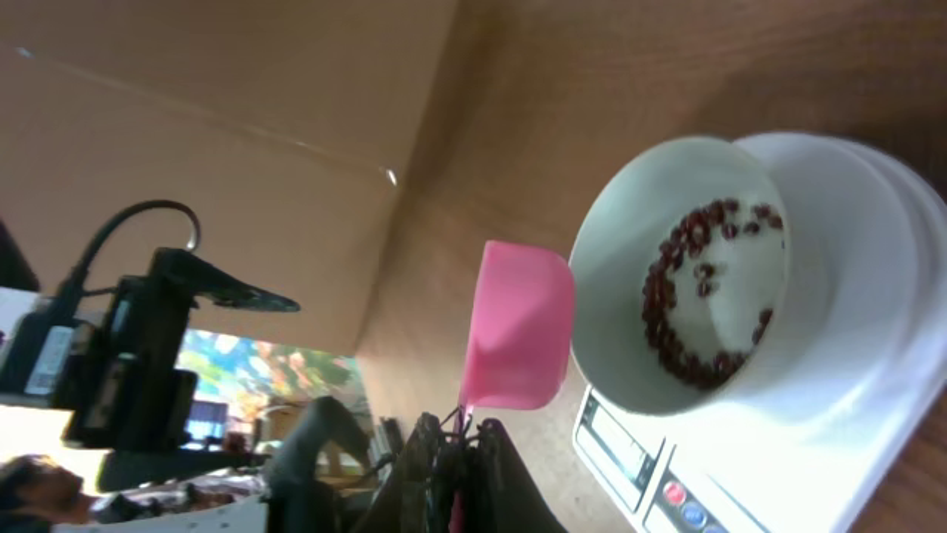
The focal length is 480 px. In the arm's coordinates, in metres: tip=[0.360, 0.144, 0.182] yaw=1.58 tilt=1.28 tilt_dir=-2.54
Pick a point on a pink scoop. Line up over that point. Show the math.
Pink scoop: at (524, 298)
Going straight down, the gripper lands at: (936, 484)
Error right in the picture: about 0.010 m (as if seen from straight overhead; perspective puts the point's pixel left of the landing spot)
Error up in the picture: about 0.029 m
Picture right, in the arm's axes = (cos(yaw), sin(yaw)) = (cos(1.58), sin(1.58)) = (-0.009, 1.000)
Picture up, in the arm's axes = (-sin(yaw), cos(yaw)) = (-1.000, -0.009)
Move = error right * picture right + error up * picture up = 0.010 * (-0.009, 1.000) + 0.029 * (-1.000, -0.009) = (-0.029, 0.010) m
Target = tip + move = (0.360, 0.144) + (-0.029, 0.010) = (0.331, 0.154) m
Distance to move = sqrt((-0.029)^2 + 0.010^2) = 0.031 m
Lined up before moving (within 0.02 m)? 0.031 >= 0.02, so no
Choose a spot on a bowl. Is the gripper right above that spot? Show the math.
Bowl: at (696, 171)
Going straight down, the gripper lands at: (936, 484)
Error right in the picture: about -0.015 m
Error up in the picture: about 0.129 m
Picture right, in the arm's axes = (cos(yaw), sin(yaw)) = (cos(1.58), sin(1.58)) = (-0.009, 1.000)
Picture up, in the arm's axes = (-sin(yaw), cos(yaw)) = (-1.000, -0.009)
Move = error right * picture right + error up * picture up = -0.015 * (-0.009, 1.000) + 0.129 * (-1.000, -0.009) = (-0.129, -0.016) m
Target = tip + move = (0.360, 0.144) + (-0.129, -0.016) = (0.231, 0.128) m
Distance to move = sqrt((-0.129)^2 + (-0.016)^2) = 0.130 m
Lined up (within 0.02 m)? 0.130 >= 0.02, so no
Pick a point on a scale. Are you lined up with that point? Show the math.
Scale: at (696, 474)
Going straight down, the gripper lands at: (936, 484)
Error right in the picture: about -0.086 m
Error up in the picture: about 0.008 m
Picture right, in the arm's axes = (cos(yaw), sin(yaw)) = (cos(1.58), sin(1.58)) = (-0.009, 1.000)
Picture up, in the arm's axes = (-sin(yaw), cos(yaw)) = (-1.000, -0.009)
Move = error right * picture right + error up * picture up = -0.086 * (-0.009, 1.000) + 0.008 * (-1.000, -0.009) = (-0.007, -0.086) m
Target = tip + move = (0.360, 0.144) + (-0.007, -0.086) = (0.353, 0.058) m
Distance to move = sqrt((-0.007)^2 + (-0.086)^2) = 0.086 m
Lined up (within 0.02 m)? 0.086 >= 0.02, so no
